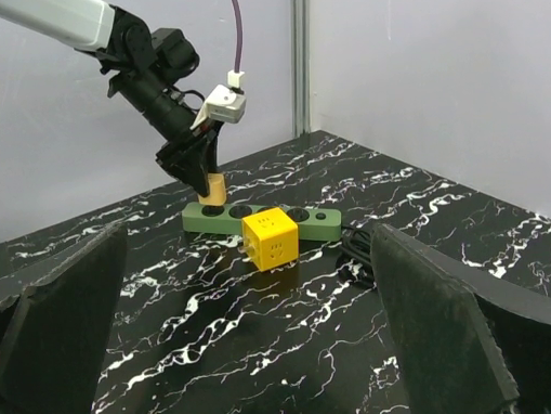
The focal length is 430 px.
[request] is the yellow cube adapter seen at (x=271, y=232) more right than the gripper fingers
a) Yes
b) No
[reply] a
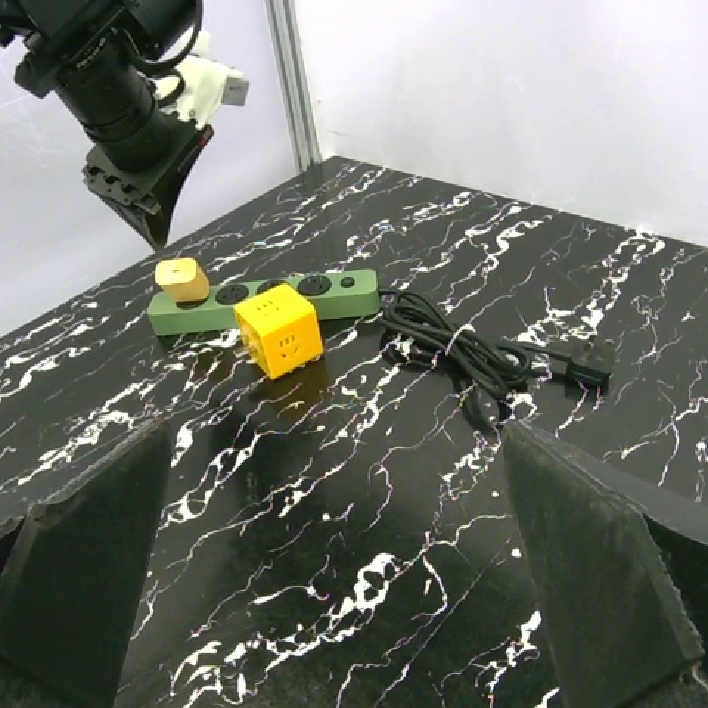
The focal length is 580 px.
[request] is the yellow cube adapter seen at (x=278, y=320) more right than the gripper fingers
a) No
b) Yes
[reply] a
